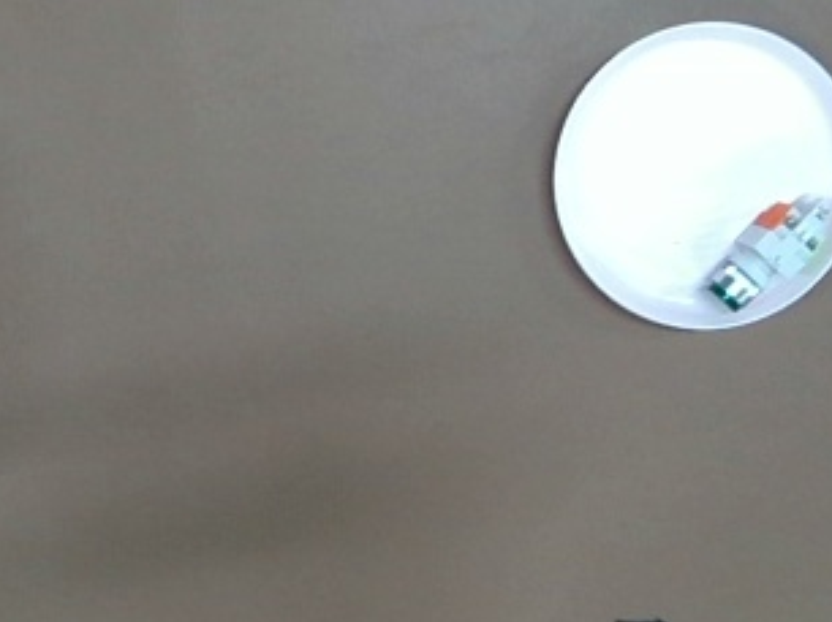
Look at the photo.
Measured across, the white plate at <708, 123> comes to eighteen centimetres.
